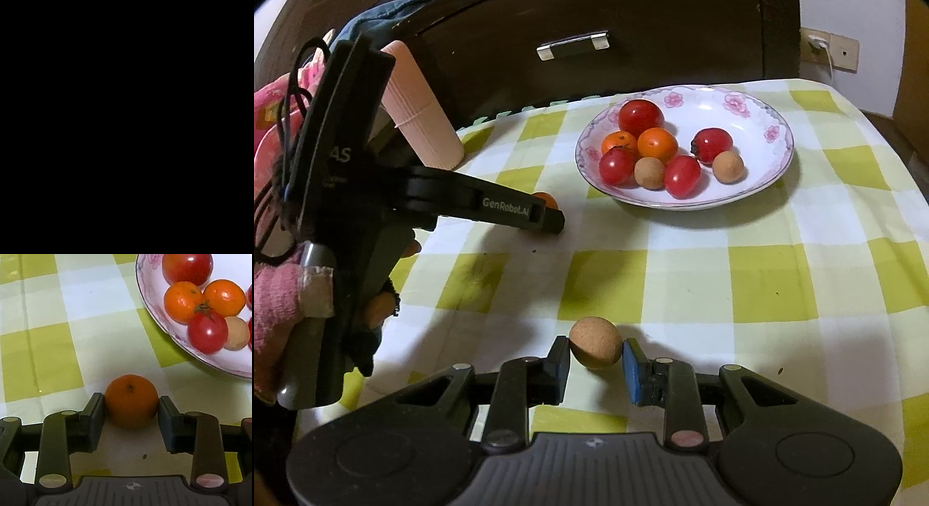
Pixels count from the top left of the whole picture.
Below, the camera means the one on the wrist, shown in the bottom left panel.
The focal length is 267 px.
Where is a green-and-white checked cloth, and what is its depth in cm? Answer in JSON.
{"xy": [26, 331], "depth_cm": 19.2}
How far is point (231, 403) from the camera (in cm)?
17.9
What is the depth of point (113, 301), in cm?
21.8
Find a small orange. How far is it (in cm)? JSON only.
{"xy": [131, 399], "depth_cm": 13.5}
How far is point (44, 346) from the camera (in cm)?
18.7
